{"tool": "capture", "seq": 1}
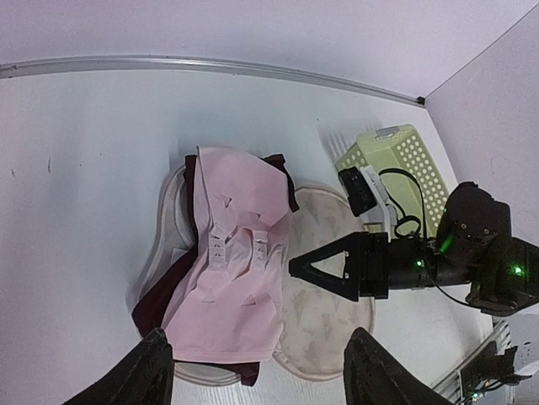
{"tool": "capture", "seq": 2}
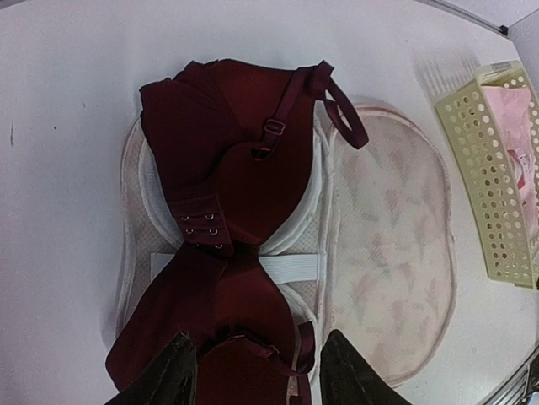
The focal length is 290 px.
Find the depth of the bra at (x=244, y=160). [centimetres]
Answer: 21.6 cm
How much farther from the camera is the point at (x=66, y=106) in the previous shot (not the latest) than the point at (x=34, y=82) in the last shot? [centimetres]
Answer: 16.7 cm
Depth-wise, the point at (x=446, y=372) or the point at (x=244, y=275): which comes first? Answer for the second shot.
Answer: the point at (x=244, y=275)
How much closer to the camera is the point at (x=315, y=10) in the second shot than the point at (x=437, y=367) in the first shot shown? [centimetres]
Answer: 16.1 cm
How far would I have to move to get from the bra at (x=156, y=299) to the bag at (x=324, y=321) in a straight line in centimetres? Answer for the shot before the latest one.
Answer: 25.2 cm
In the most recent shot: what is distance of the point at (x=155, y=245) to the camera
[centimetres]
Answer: 21.1 cm
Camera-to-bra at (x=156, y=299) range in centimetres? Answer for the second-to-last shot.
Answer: 29.7 cm
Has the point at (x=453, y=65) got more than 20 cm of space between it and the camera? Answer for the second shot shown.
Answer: yes
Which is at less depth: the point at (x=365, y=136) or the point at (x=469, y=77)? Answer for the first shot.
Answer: the point at (x=365, y=136)
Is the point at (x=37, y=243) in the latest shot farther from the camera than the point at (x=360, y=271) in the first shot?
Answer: no
